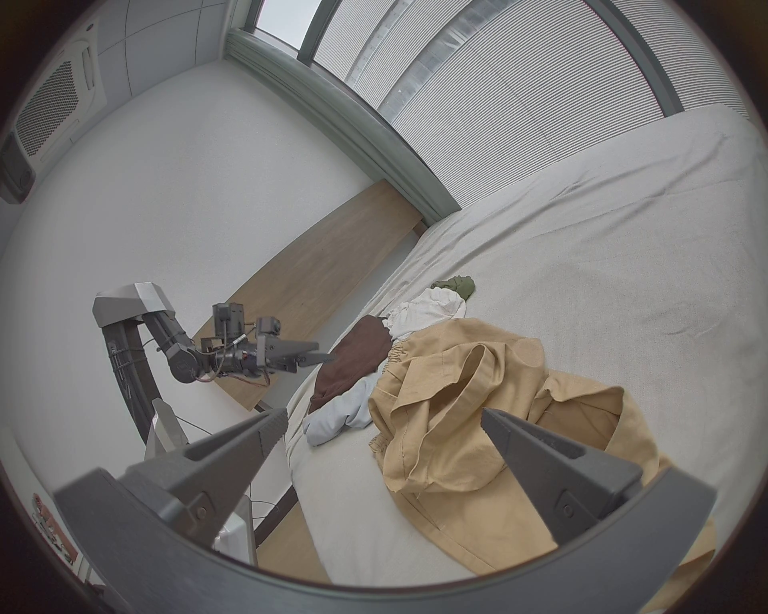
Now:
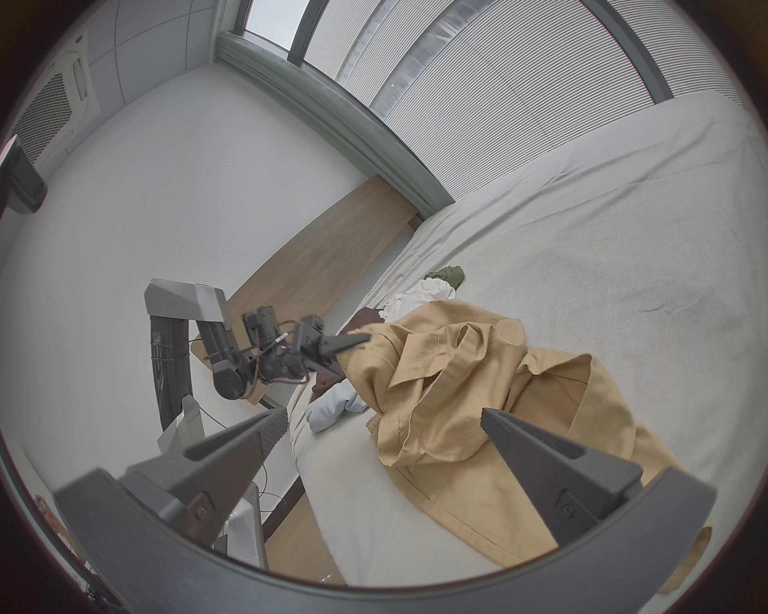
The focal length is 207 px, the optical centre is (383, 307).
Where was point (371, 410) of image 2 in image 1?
[374, 428]
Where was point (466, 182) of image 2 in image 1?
[473, 189]
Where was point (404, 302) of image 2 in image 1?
[410, 312]
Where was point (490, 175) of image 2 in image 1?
[497, 183]
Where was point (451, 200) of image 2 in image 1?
[458, 207]
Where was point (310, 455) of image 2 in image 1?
[307, 468]
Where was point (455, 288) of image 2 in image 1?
[465, 299]
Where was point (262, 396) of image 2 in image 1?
[257, 402]
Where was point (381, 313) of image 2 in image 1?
[384, 322]
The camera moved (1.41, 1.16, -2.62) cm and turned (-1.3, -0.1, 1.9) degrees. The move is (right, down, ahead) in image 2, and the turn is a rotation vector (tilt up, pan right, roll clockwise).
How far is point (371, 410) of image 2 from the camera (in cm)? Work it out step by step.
Same point in image 1: (374, 428)
Lens distortion: too large to triangulate
Depth ≈ 39.9 cm
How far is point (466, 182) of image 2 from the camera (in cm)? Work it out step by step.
Same point in image 1: (473, 189)
Lens distortion: too large to triangulate
Depth ≈ 109.1 cm
